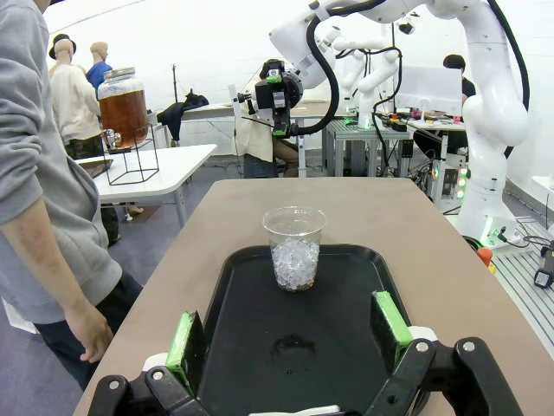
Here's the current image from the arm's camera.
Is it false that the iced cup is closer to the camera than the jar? no
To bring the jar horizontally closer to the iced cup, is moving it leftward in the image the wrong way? yes
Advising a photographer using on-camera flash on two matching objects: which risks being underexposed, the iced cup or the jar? the jar
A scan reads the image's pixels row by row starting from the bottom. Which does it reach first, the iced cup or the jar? the iced cup
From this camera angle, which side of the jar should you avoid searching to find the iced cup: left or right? left
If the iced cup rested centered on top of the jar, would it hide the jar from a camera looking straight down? no
